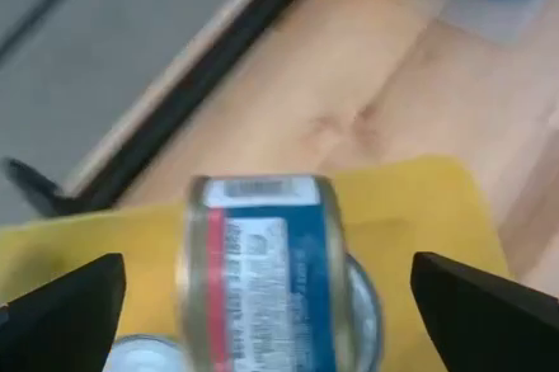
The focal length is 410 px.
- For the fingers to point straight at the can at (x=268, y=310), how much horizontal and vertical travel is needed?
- The sideways and vertical offset from the gripper's axis to the can at (x=268, y=310) is 0.3 cm left and 0.2 cm down.
